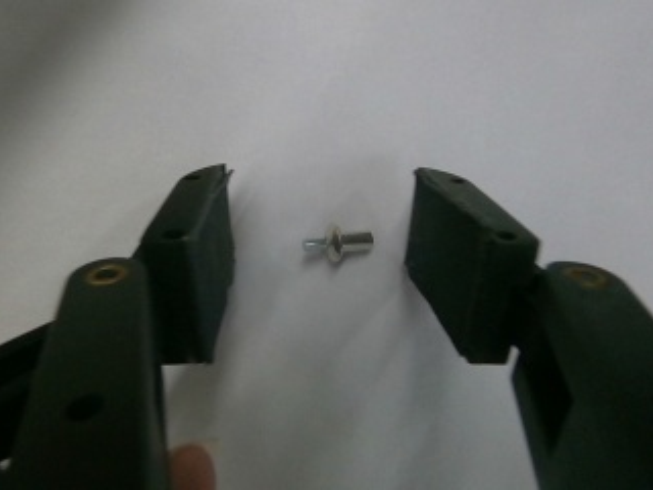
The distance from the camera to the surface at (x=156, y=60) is twelve centimetres.
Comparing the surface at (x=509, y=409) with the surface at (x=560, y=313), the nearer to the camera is the surface at (x=560, y=313).
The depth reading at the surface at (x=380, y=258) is eleven centimetres.
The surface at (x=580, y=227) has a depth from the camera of twelve centimetres.
